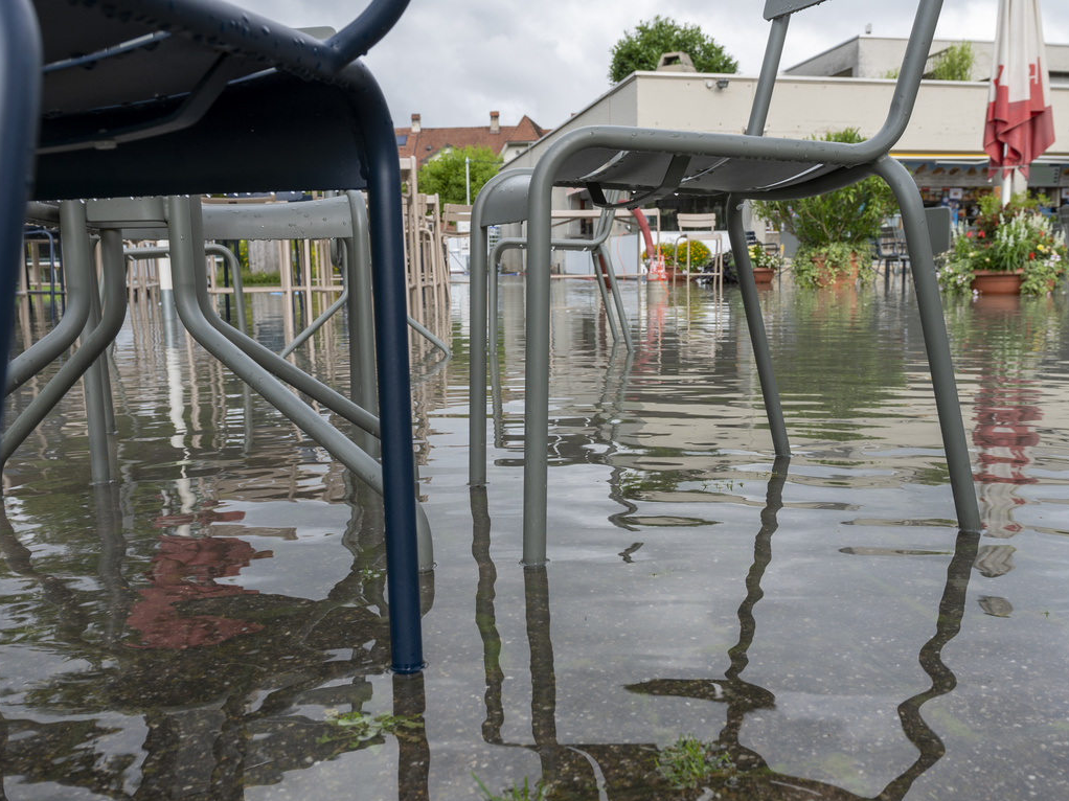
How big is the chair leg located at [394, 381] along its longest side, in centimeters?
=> ~47.9 cm
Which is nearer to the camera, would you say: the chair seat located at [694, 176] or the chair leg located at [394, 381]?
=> The chair leg
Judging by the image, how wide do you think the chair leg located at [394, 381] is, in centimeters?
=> ~2.3 cm
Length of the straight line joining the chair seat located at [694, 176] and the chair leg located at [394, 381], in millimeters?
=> ~400 mm
